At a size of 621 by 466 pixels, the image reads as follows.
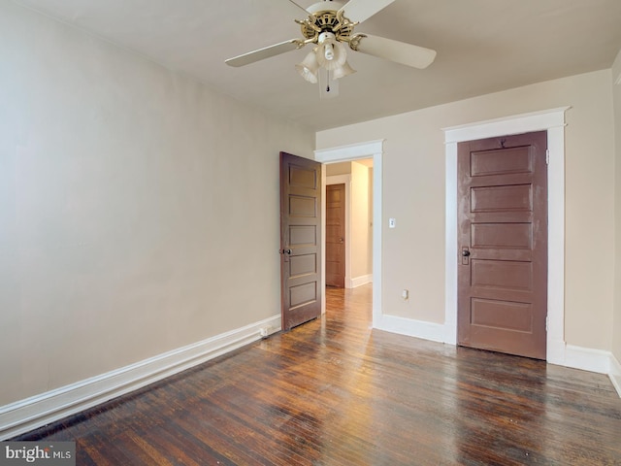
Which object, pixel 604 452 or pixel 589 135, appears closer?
pixel 604 452

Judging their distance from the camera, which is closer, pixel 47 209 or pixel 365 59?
pixel 47 209

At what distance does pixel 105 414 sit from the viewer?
2.09 meters

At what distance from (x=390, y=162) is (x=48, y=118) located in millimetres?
3165

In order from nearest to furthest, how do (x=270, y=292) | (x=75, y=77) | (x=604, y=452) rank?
(x=604, y=452) < (x=75, y=77) < (x=270, y=292)

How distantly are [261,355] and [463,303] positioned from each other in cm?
216

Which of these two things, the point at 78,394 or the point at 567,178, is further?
the point at 567,178

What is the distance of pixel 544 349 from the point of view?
113 inches

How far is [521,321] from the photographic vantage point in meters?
2.97

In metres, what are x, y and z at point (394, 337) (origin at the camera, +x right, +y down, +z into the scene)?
(0.97, 1.20, 3.53)

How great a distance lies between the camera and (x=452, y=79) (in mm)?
2725

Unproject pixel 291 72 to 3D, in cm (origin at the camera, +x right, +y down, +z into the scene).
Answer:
(-16, -137, 262)

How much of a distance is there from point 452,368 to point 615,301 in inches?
56.2

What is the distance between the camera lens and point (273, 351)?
10.2ft

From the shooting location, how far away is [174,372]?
265cm

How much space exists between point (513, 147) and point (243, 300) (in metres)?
3.14

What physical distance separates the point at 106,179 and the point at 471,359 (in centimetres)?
350

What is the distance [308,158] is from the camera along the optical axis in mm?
4121

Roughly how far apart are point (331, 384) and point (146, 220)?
198cm

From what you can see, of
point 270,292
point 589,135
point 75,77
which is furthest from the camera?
point 270,292

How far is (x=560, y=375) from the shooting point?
2609 mm

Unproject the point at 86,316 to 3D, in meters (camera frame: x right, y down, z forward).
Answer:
(-1.57, 0.58, 2.14)

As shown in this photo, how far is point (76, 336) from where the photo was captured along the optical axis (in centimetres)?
209
